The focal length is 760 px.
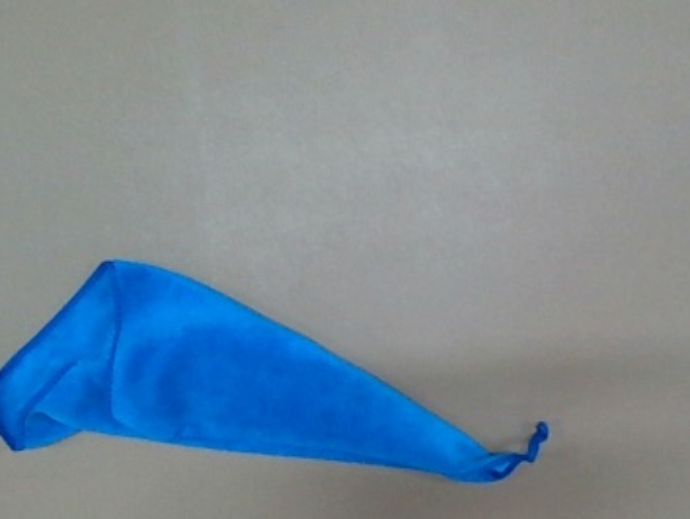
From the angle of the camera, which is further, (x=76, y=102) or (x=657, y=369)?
(x=76, y=102)

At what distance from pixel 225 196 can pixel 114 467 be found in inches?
8.27

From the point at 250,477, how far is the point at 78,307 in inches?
6.64

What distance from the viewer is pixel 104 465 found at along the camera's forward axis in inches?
21.59

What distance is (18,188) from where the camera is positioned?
1.807 feet

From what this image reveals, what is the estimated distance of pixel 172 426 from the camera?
53.1 centimetres

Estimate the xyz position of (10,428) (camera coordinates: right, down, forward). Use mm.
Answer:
(-235, 120, 547)

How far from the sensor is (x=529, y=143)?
20.29 inches

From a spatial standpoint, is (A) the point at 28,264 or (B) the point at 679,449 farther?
(A) the point at 28,264

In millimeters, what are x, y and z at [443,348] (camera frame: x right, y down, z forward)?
(69, 62, 523)

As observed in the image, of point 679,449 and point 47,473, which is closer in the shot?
point 679,449

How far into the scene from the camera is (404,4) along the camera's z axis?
52.3cm

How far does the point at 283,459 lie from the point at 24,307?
0.691ft

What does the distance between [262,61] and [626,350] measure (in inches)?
12.58

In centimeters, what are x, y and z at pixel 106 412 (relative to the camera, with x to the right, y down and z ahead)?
(-16.5, 10.7, 53.5)

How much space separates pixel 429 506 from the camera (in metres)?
0.53

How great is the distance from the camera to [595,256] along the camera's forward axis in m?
0.51

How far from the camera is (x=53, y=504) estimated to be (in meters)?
0.55

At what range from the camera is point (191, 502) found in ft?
1.78

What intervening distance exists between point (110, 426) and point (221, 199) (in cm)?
17.6

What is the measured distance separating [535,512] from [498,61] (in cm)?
31.6
